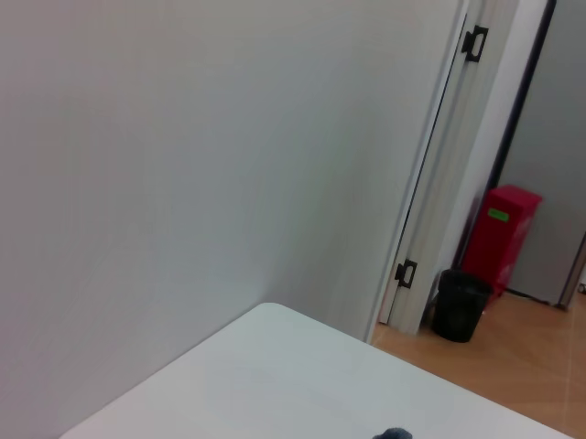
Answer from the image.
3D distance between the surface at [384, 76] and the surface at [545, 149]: 85 inches
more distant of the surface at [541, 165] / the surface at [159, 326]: The surface at [541, 165]
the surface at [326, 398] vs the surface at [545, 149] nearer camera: The surface at [326, 398]
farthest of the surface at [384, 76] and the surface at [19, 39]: The surface at [384, 76]
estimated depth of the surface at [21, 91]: 15 inches
